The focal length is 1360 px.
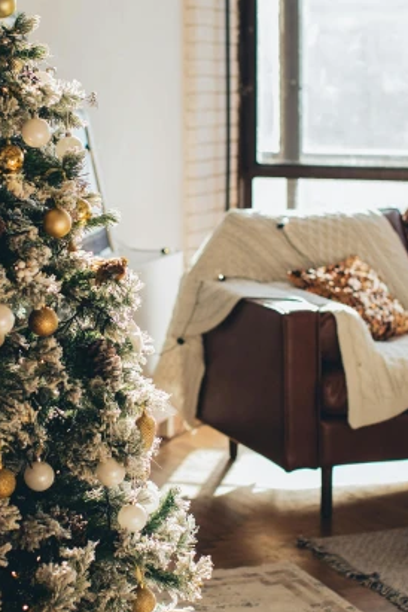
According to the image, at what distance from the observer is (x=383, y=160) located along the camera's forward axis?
20.7ft

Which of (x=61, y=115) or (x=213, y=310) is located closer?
(x=61, y=115)

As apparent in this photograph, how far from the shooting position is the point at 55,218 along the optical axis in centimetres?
262

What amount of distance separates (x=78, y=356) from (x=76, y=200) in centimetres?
31

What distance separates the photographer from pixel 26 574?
8.62 ft

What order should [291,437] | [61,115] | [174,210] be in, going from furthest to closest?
[174,210] > [291,437] > [61,115]

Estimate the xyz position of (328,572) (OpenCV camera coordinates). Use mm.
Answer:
(353, 759, 3891)

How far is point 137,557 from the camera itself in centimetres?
275

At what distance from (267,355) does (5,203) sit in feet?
6.11

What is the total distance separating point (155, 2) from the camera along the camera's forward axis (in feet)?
18.8

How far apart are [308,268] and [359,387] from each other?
716 millimetres

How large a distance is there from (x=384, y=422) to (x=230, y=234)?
0.98 metres

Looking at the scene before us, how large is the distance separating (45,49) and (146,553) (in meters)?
1.04

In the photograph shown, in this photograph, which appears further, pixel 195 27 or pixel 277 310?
pixel 195 27

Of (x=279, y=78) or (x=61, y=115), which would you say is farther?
(x=279, y=78)

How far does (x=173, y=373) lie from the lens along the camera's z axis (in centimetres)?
482

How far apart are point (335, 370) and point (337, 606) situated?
0.92m

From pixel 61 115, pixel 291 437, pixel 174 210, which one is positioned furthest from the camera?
pixel 174 210

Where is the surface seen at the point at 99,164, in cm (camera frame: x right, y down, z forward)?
(-41, -55, 528)

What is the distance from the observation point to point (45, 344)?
8.47 ft

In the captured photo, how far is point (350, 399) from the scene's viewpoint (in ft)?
14.0

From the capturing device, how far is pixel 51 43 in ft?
16.3

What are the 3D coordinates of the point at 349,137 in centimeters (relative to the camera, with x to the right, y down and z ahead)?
(67, -78, 634)
